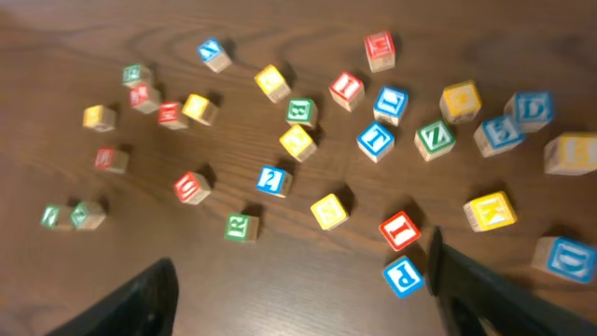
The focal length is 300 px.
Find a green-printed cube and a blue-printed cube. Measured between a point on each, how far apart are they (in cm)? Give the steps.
Green-printed cube: at (434, 136), depth ~ 31.8 cm
Blue-printed cube: at (403, 276), depth ~ 29.7 cm
Offset across the image ~ 14.6 cm
Depth offset = 31.8 - 29.7 = 2.1 cm
Total distance = sqrt(offset across the image**2 + depth offset**2) = sqrt(14.6**2 + 2.1**2) = 14.8 cm
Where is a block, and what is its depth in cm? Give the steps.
Location: (488, 210)
Edge pixels: (485, 196), (494, 228)
Apparent span = sqrt((494 - 485)**2 + (228 - 196)**2) = 33 px
Actual span ~ 3.0 cm
Depth = focal length * actual span / apparent span = 300 * 3.0 / 33 = 27.3 cm
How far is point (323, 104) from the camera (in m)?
0.40
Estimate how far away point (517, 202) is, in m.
0.31
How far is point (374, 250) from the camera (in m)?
0.34
